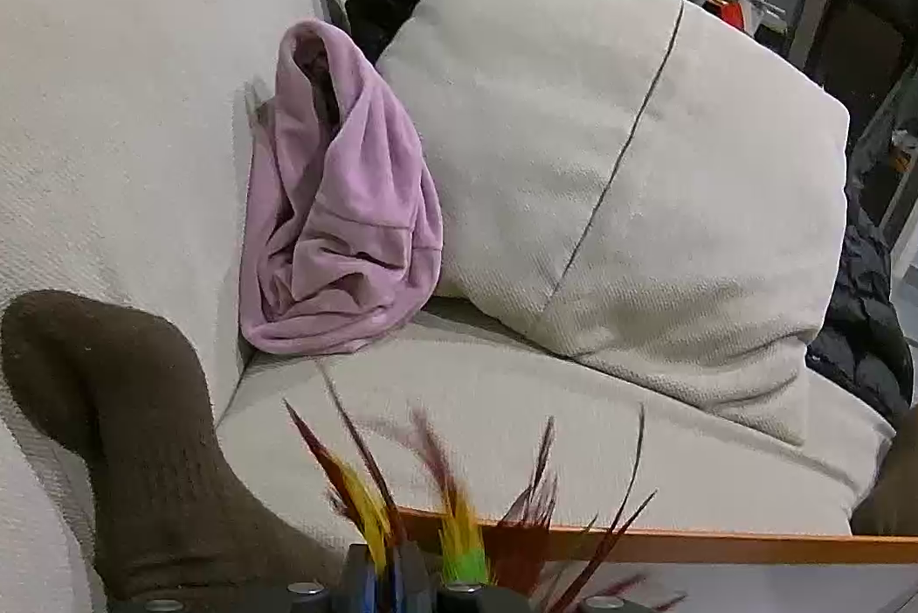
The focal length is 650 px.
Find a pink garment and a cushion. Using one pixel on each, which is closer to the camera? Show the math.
Pink garment: pixel (342, 231), depth ≈ 38.4 cm
Cushion: pixel (638, 176), depth ≈ 42.6 cm
Depths: 38.4 < 42.6
Closer: pink garment
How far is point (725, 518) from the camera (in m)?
0.364
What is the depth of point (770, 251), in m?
0.428
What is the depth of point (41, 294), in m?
0.220
